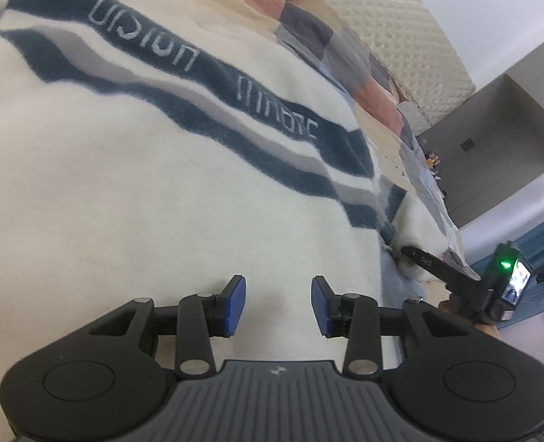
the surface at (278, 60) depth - 39 centimeters
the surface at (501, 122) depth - 125 centimeters
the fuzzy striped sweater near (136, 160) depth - 16 centimeters
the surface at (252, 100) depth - 31 centimeters
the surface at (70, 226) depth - 12 centimeters
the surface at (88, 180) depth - 14 centimeters
